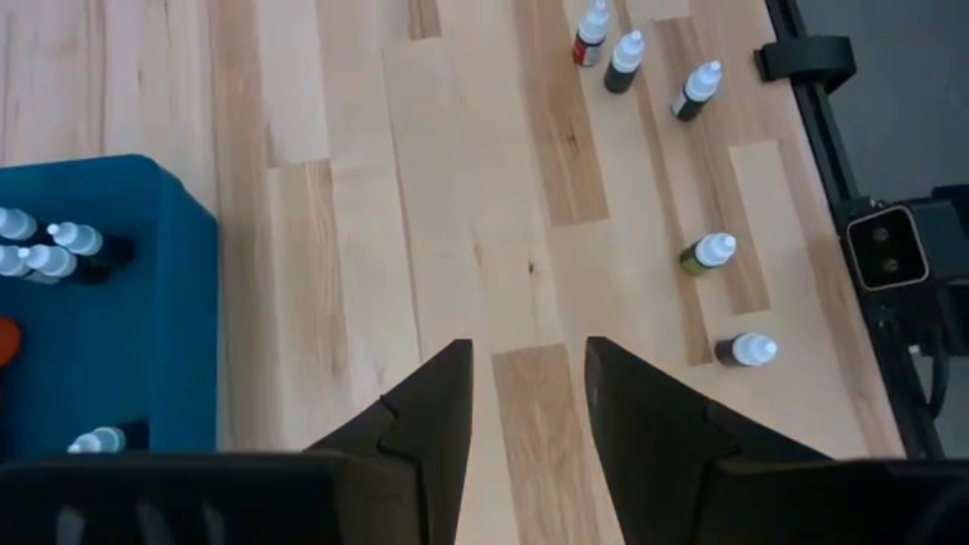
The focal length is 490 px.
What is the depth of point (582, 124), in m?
0.333
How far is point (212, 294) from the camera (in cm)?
31.0
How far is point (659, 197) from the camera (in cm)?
32.2
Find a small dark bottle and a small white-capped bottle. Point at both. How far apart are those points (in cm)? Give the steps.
Small dark bottle: pixel (109, 250), depth ≈ 31.1 cm
Small white-capped bottle: pixel (712, 252), depth ≈ 27.5 cm
Gap across the image ≈ 36.9 cm
Depth gap = 31.1 - 27.5 = 3.6 cm
Total distance = √(gap across the image² + depth gap²) = √(36.9² + 3.6²) = 37.1 cm
